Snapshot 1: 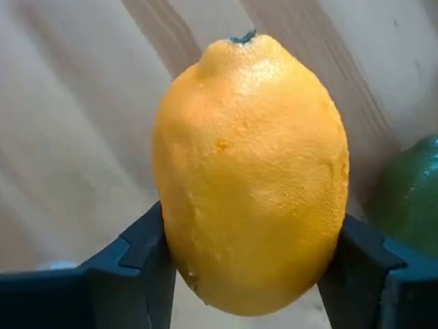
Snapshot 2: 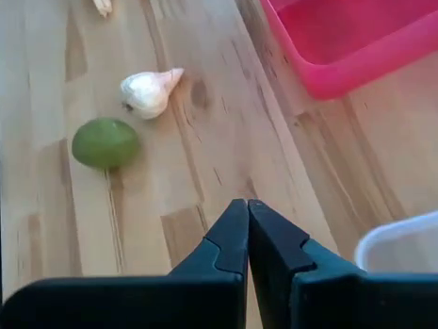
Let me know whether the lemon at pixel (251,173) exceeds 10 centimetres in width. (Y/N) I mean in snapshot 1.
N

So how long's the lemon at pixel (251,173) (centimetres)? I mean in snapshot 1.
Around 6.8 centimetres, longest side.

